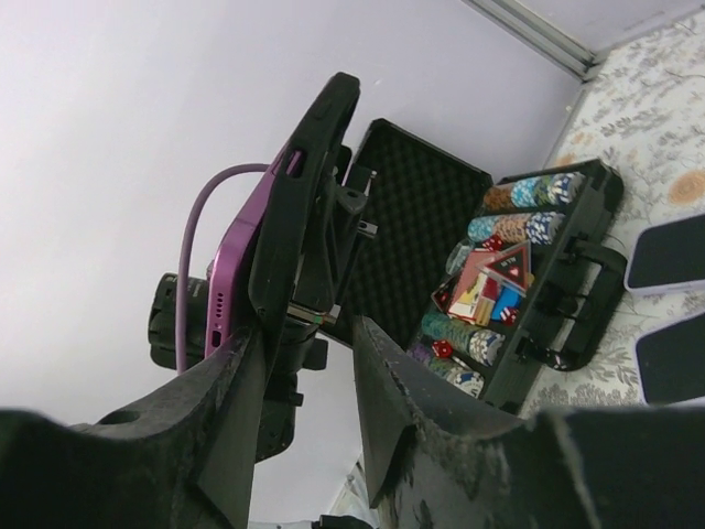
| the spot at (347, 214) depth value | 28 cm |
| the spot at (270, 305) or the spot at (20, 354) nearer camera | The spot at (270, 305) |
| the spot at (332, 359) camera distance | 79 cm |
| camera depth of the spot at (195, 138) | 70 cm |
